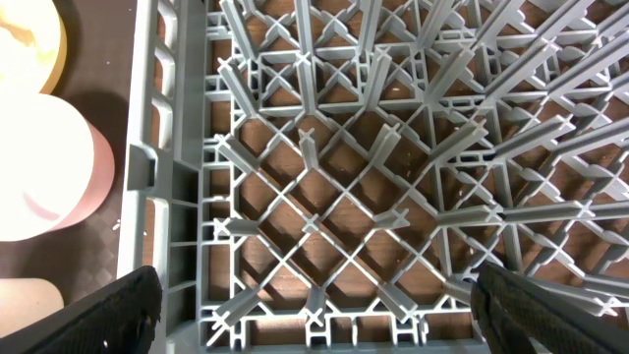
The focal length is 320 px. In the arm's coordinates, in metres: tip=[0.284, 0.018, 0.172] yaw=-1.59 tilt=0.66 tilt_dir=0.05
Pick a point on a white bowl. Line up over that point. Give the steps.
White bowl: at (39, 167)
Where the gripper would land: (323, 264)
Gap right in the image ≈ -0.263 m
Gap up in the image ≈ 0.085 m
Image right, in the arm's axes = (cos(yaw), sin(yaw)) = (cos(-1.59), sin(-1.59)) = (-0.019, -1.000)
Image up, in the arm's axes = (-sin(yaw), cos(yaw)) = (1.000, -0.019)
Move = gap right * image right + gap up * image up = -0.263 * (-0.019, -1.000) + 0.085 * (1.000, -0.019) = (0.090, 0.261) m
New position = tip + move = (0.284, 0.018) + (0.090, 0.261) = (0.374, 0.279) m
Length of the move = sqrt(0.090^2 + 0.261^2) = 0.276 m
Lined up to begin with (within 0.02 m)? 0.276 >= 0.02, so no
